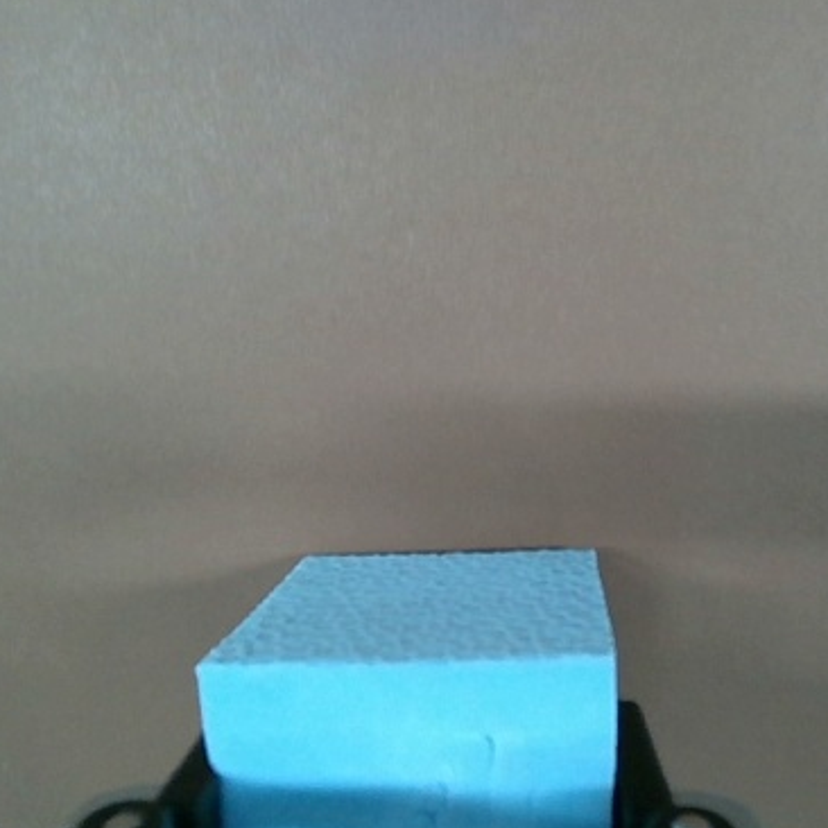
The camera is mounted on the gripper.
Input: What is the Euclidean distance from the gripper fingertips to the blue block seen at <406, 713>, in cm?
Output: Approx. 4.5 centimetres.
